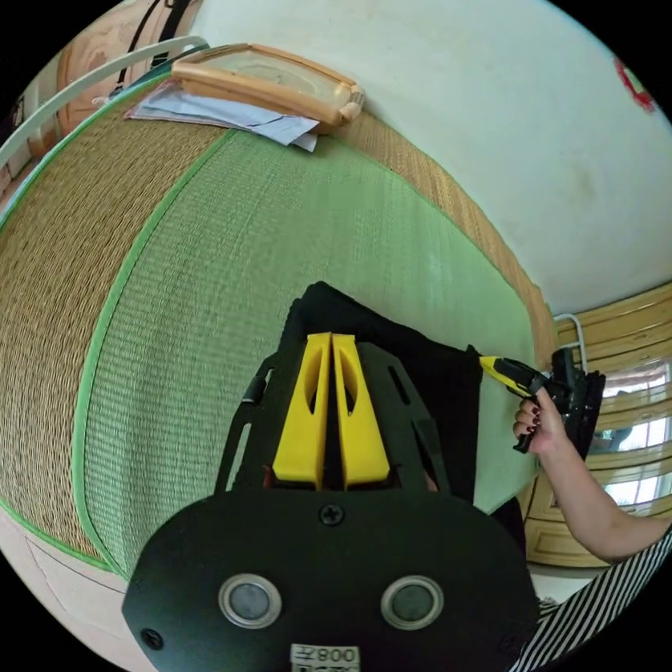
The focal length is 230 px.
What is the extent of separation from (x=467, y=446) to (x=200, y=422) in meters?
0.47

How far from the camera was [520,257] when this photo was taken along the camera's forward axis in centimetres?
105.3

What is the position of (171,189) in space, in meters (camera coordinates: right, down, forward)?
(-0.225, -0.205, 0.224)

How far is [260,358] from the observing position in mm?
246

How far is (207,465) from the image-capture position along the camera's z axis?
188 millimetres

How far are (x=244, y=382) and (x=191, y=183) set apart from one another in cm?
28.9

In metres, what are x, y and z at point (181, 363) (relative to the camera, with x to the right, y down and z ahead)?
(-0.161, 0.027, 0.202)

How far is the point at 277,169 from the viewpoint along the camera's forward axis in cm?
31.7

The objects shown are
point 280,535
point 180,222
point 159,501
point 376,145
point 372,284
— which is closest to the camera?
point 280,535

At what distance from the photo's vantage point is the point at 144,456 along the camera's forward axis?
0.513 ft

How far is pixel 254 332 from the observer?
0.25 metres

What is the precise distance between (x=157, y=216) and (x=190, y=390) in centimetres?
22.2

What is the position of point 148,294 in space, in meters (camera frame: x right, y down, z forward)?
(-0.205, -0.048, 0.195)

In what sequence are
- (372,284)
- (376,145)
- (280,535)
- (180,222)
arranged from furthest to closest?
(376,145) → (372,284) → (180,222) → (280,535)

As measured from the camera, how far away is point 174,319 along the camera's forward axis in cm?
20.6

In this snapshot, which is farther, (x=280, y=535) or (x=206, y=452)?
(x=206, y=452)

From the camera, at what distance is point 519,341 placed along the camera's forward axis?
69.9 cm

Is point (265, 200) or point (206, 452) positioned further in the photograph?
point (265, 200)

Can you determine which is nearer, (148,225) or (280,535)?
(280,535)

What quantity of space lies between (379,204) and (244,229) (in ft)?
0.95

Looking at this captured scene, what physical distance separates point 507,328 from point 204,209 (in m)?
0.86

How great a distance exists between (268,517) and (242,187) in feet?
1.24

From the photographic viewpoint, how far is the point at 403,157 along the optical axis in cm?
55.6
